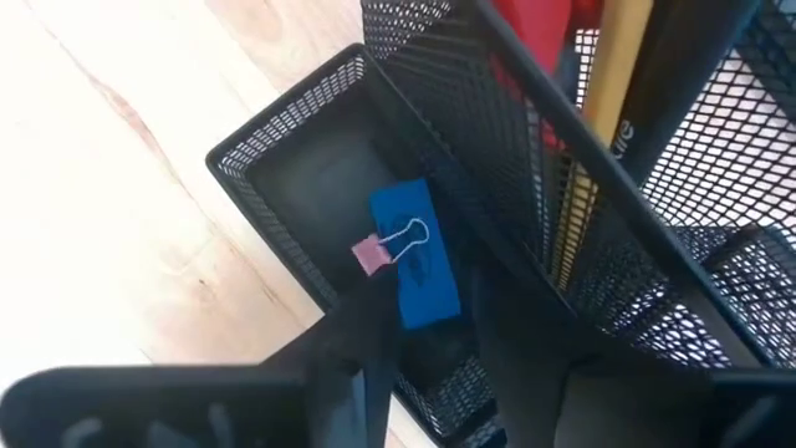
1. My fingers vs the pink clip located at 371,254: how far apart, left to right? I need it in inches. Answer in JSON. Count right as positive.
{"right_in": -0.8}
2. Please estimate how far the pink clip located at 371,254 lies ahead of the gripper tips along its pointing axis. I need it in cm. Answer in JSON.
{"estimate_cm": 2.7}
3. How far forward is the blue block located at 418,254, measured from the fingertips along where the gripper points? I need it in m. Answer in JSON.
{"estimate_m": 0.028}
